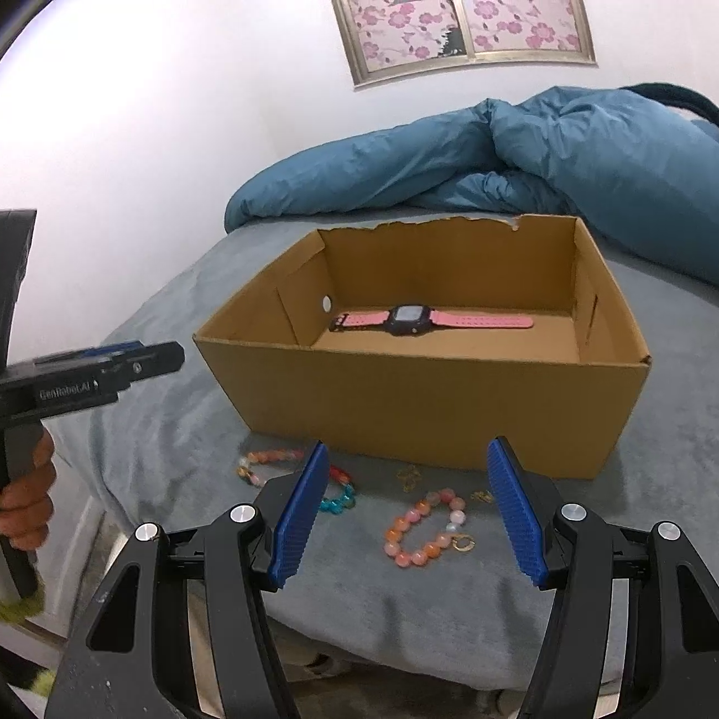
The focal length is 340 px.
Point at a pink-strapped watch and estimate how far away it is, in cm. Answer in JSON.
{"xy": [399, 321], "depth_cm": 36.1}
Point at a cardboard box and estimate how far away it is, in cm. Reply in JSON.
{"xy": [559, 385], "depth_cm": 15.2}
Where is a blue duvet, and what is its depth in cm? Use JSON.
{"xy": [550, 168], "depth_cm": 43.3}
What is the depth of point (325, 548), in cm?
19.6
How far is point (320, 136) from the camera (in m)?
1.720
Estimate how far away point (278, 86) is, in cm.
147.6
